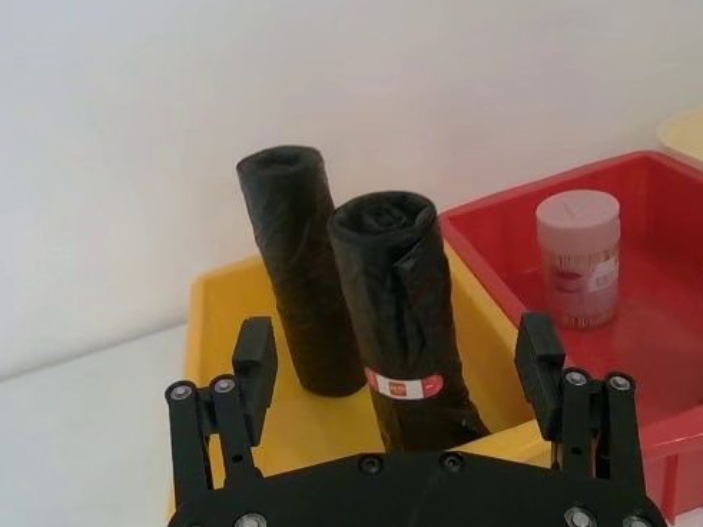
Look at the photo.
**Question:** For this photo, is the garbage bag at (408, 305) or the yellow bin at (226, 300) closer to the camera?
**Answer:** The garbage bag is closer to the camera.

